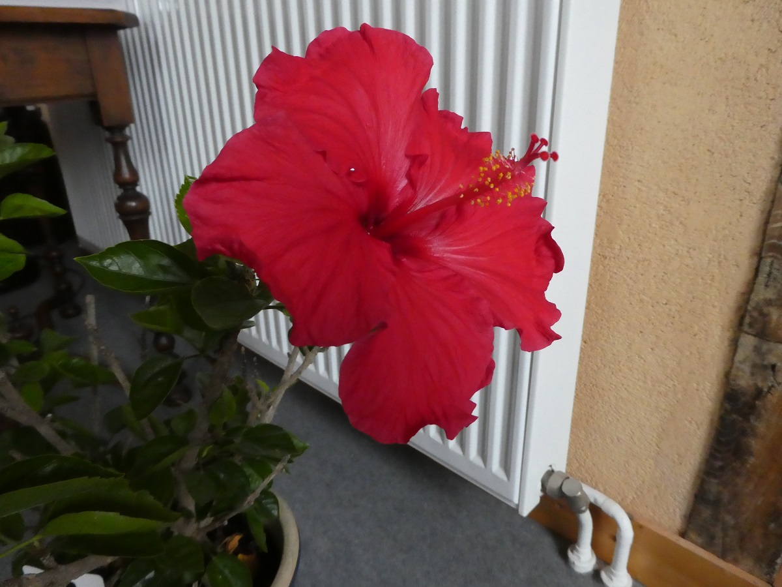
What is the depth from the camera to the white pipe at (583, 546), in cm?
65.2
